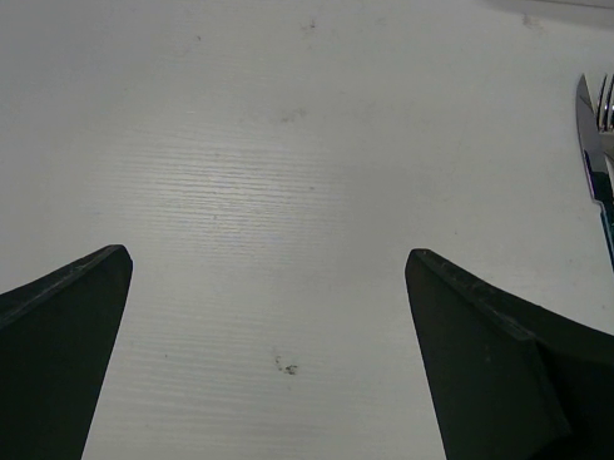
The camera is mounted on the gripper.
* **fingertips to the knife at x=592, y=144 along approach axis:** 20.1 centimeters
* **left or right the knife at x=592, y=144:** right
